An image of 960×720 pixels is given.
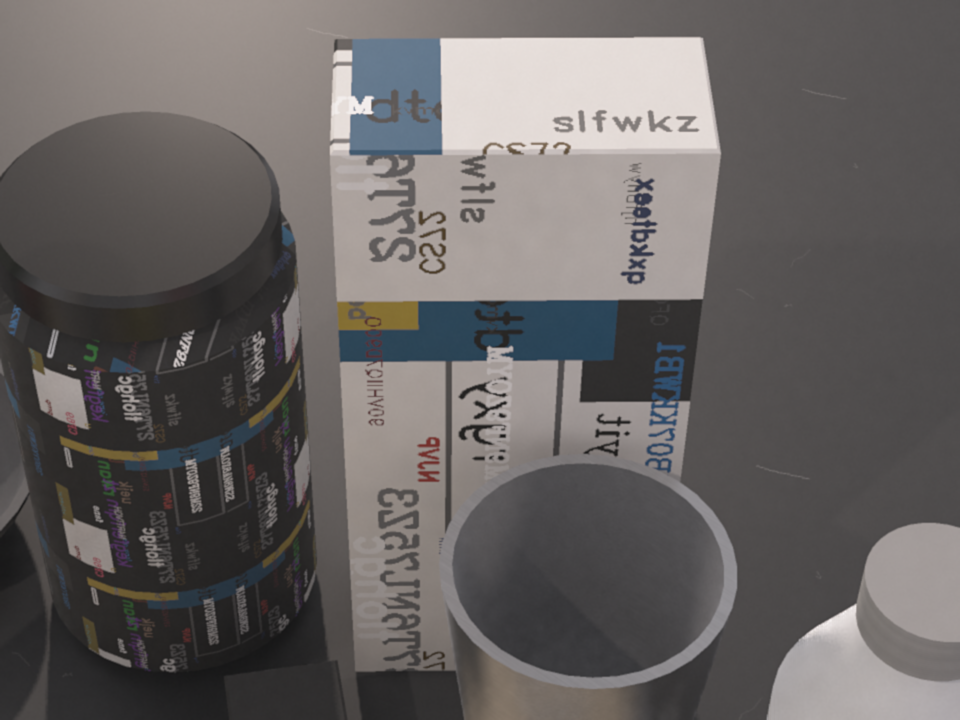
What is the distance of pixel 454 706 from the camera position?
0.58m

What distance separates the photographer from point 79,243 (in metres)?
0.50

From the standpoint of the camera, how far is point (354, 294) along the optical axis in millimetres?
484

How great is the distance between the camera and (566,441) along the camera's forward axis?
0.52 m

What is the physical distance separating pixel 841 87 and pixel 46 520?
0.36 meters

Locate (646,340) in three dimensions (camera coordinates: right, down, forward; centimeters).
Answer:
(3.9, -0.5, 49.7)

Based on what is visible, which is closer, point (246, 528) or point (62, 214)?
point (62, 214)

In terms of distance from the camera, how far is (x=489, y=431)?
0.52 meters

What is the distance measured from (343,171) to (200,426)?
0.09 meters

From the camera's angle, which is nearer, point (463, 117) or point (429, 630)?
point (463, 117)

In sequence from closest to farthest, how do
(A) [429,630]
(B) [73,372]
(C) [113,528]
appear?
(B) [73,372], (C) [113,528], (A) [429,630]

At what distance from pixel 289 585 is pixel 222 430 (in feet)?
0.26

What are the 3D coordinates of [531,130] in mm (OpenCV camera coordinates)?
(11, -50, 459)

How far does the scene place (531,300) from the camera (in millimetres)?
486

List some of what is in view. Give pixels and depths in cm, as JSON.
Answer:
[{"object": "box", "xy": [506, 284], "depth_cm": 48.3}]

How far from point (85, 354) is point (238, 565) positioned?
87 millimetres

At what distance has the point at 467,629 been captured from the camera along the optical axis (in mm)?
478

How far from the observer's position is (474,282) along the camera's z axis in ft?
1.58
